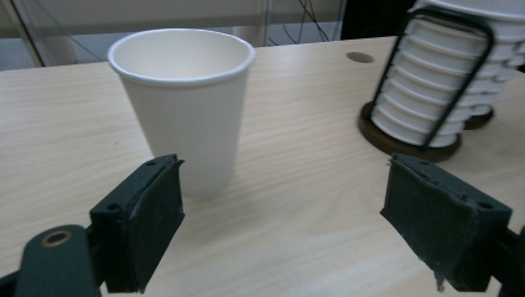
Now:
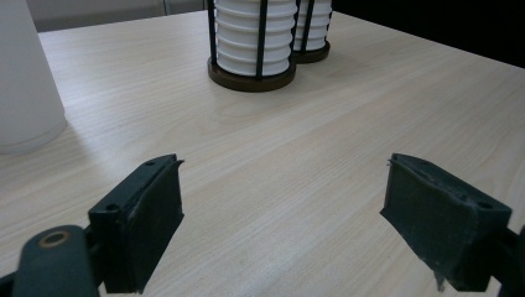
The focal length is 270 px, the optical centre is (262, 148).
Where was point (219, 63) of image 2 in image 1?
[377, 123]
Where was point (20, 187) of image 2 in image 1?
[206, 243]
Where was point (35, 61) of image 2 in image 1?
[239, 121]
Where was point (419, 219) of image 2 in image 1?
on the gripper
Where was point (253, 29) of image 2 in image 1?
[440, 101]
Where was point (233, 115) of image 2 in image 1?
hidden
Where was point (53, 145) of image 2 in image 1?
[226, 195]
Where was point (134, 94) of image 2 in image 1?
[288, 143]
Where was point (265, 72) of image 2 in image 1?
[432, 143]
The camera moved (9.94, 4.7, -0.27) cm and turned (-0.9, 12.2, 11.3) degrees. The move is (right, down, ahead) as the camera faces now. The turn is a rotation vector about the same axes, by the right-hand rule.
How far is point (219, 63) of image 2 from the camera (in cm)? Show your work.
Same point in image 1: (377, 123)
Lens distortion: small
Corrected for the turn = (377, 123) rotated by (0.9, -12.2, -11.3) degrees = (307, 105)
Shift in x = 307 − 219 = 88 px
Pixels from centre = 307 − 262 = 45 px
Depth = (focal length × move right − pixels from centre × move ahead) / shift = (270 × 9.94 − 45 × (-0.27)) / 88 = (2683.8 − (-12.15)) / 88 = 2695.95 / 88 = 30.6 cm
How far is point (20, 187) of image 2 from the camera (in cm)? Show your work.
Same point in image 1: (206, 243)
Lens distortion: small
Corrected for the turn = (206, 243) rotated by (0.9, -12.2, -11.3) degrees = (164, 260)
Shift in x = 164 − 20 = 144 px
Pixels from centre = 164 − 262 = -98 px
Depth = (focal length × move right − pixels from centre × move ahead) / shift = (270 × 9.94 − (-98) × (-0.27)) / 144 = (2683.8 − 26.46) / 144 = 2657.34 / 144 = 18.5 cm
